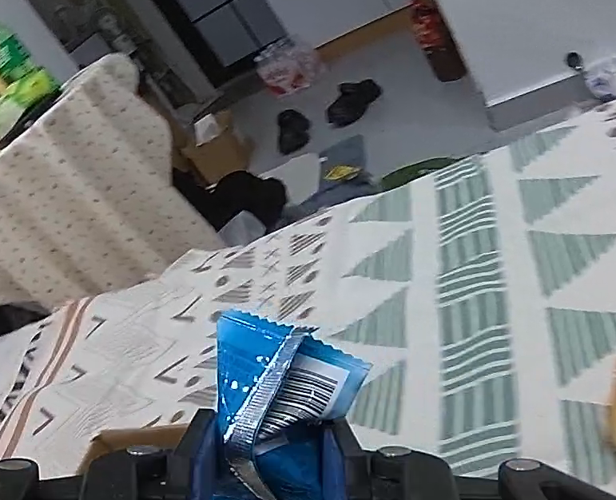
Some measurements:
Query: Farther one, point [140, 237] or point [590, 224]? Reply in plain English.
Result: Of the pair point [140, 237] and point [590, 224], the one farther out is point [140, 237].
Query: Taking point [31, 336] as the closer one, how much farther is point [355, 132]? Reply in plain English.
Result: The difference in camera distance, point [355, 132] minus point [31, 336], is 1.094 m.
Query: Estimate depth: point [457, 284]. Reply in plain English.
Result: In camera coordinates, point [457, 284] has a depth of 0.468 m.
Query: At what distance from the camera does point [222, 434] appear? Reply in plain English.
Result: By my estimate, point [222, 434] is 0.126 m from the camera.
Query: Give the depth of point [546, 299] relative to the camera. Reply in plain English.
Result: The distance between the lens and point [546, 299] is 0.401 m.
